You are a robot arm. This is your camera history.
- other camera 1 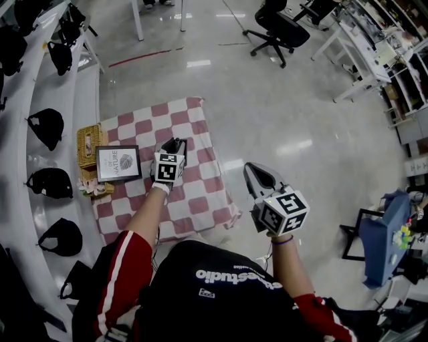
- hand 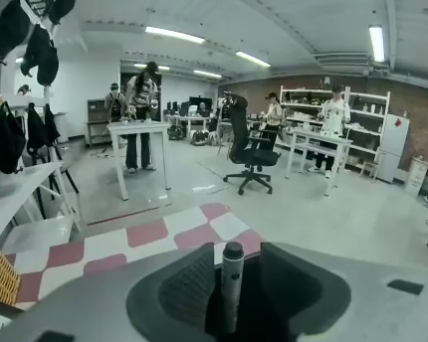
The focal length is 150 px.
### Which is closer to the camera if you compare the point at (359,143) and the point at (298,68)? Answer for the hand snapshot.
Of the point at (298,68) and the point at (359,143), the one nearer the lens is the point at (359,143).

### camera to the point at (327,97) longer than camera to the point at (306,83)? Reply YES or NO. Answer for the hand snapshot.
NO

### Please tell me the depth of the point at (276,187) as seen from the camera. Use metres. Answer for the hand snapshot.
The point at (276,187) appears at a camera distance of 1.92m.

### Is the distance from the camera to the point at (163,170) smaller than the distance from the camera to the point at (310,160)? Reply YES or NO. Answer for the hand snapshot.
YES

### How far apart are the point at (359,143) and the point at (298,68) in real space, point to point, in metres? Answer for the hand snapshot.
Straight-line distance, the point at (359,143) to the point at (298,68): 2.97m.

